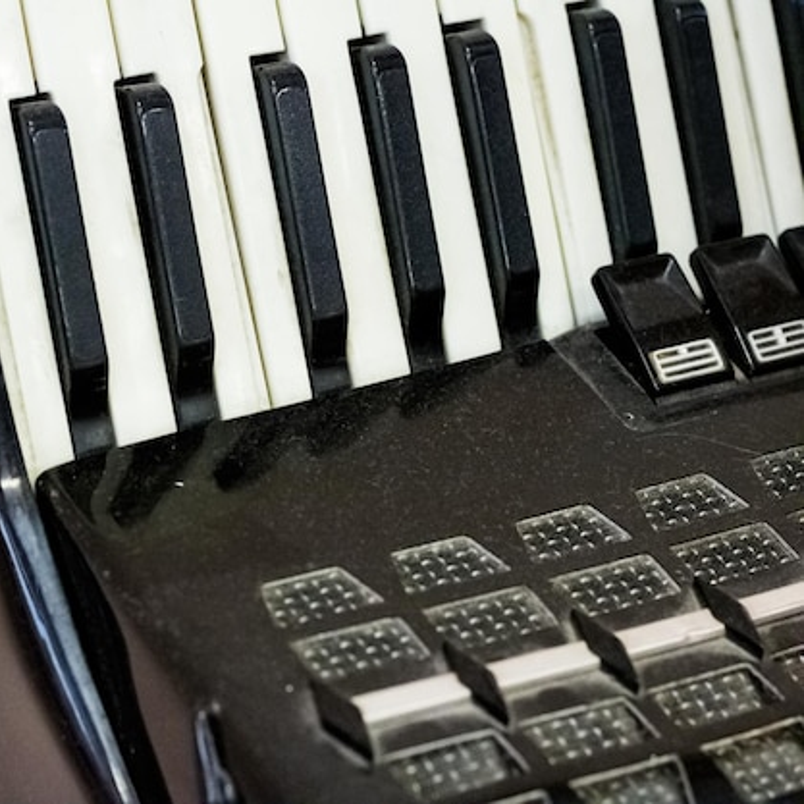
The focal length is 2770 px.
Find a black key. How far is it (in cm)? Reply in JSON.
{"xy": [66, 270], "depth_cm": 56.6}
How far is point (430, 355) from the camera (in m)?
0.595
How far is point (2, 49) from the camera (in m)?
0.565
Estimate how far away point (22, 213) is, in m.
0.567
